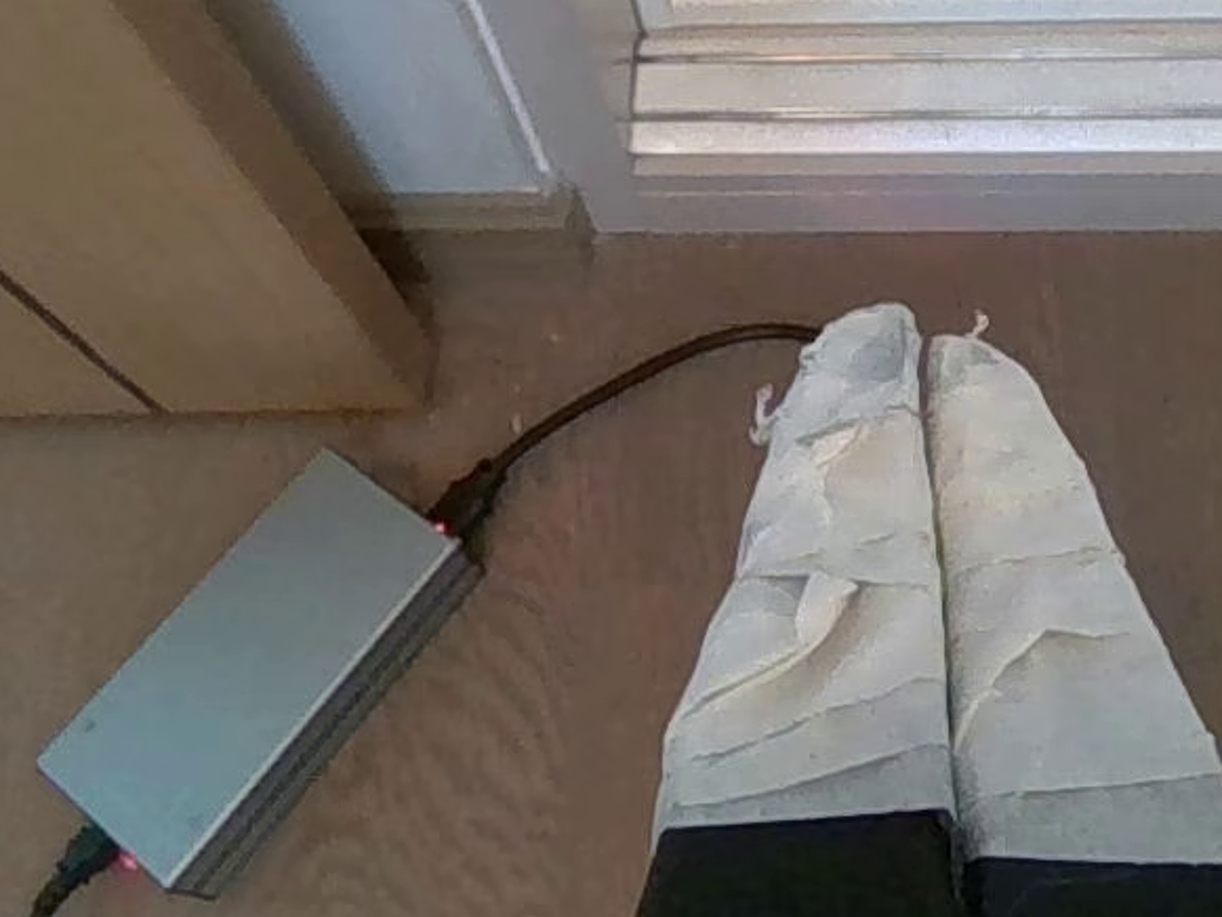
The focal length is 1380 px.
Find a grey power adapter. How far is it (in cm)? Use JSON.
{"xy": [200, 739], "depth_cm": 66.1}
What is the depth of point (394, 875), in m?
0.678
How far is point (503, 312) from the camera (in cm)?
81.5
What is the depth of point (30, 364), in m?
0.717
